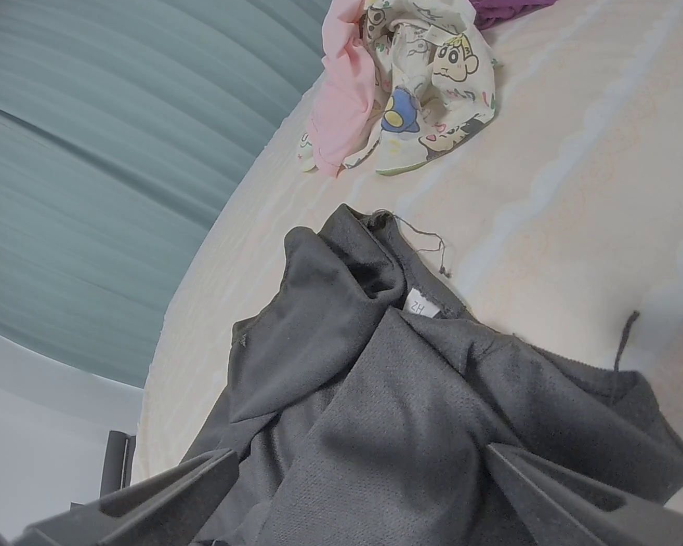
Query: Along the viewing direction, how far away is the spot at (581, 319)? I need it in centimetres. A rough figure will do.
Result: roughly 8 centimetres
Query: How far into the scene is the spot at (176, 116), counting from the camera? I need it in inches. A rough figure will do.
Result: roughly 47 inches
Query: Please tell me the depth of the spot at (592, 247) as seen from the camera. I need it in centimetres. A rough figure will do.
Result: roughly 8 centimetres
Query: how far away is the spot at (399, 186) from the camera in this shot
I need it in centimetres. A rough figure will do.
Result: roughly 20 centimetres
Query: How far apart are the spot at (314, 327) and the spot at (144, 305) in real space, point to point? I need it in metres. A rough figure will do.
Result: roughly 2.07 metres
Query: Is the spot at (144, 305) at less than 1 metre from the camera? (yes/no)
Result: no
